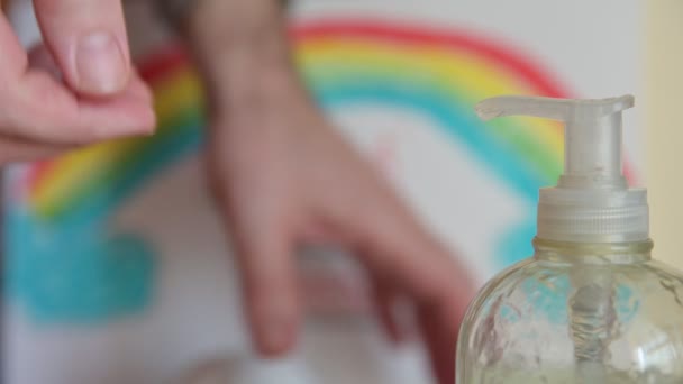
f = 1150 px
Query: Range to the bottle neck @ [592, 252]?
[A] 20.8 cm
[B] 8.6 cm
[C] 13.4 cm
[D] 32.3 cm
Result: [D] 32.3 cm
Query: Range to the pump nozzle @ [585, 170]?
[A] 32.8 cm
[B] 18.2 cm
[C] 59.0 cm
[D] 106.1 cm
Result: [A] 32.8 cm
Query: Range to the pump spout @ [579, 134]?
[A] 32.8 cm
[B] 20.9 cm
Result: [A] 32.8 cm
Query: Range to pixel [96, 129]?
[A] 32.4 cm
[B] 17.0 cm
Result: [A] 32.4 cm
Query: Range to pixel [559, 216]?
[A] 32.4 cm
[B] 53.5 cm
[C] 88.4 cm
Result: [A] 32.4 cm
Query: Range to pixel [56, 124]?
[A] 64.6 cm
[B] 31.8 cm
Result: [B] 31.8 cm
